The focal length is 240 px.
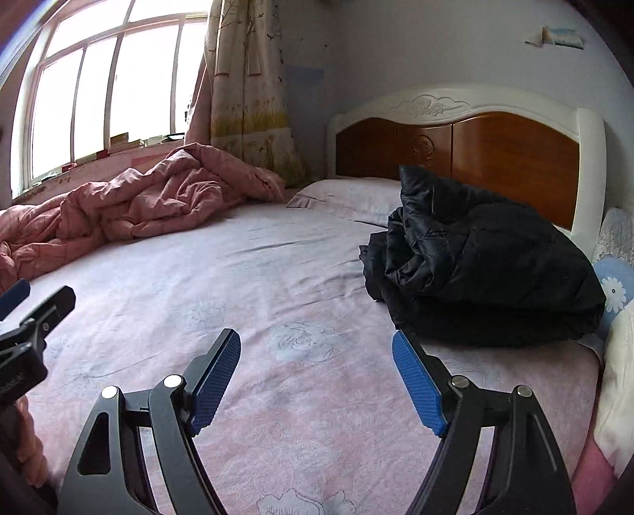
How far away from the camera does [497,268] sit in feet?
0.539

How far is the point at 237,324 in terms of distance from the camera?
0.267 m

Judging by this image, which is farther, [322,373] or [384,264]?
[384,264]

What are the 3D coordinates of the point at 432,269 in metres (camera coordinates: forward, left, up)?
(0.181, -0.095, -0.002)

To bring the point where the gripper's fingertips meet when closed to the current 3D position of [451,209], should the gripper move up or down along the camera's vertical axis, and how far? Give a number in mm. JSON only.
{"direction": "up", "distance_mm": 97}

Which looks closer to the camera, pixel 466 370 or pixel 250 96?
pixel 466 370

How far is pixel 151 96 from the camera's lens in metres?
0.929

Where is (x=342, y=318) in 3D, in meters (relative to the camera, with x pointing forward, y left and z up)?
(0.276, -0.032, -0.060)

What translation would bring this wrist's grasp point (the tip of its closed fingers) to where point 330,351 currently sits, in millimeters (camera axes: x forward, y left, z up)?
(96, -14, -46)

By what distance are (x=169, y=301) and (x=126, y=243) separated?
1.463ft

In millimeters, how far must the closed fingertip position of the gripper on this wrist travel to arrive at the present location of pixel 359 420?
87

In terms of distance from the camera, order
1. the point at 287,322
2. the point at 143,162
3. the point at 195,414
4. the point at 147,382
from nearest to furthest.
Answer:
the point at 195,414
the point at 147,382
the point at 287,322
the point at 143,162

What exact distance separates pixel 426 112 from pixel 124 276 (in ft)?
3.733

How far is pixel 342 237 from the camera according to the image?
0.555 metres

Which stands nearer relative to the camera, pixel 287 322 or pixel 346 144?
pixel 287 322

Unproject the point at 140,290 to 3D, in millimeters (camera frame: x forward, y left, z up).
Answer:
(342, 302, -41)

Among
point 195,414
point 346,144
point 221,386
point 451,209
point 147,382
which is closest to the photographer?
point 195,414

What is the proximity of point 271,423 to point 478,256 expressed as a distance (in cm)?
20.9

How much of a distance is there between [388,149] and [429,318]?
1027mm

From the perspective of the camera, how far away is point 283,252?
47.3cm

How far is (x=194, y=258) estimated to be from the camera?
0.458m

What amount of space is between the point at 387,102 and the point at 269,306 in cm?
113.3

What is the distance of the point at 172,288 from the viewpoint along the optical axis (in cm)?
34.7

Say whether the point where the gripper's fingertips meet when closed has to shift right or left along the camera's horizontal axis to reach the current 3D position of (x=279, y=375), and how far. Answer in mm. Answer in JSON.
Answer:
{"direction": "left", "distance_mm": 32}

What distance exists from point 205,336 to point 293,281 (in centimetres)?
16.1

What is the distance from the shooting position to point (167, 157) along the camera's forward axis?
81.4 cm

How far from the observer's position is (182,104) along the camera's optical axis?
1.041 m
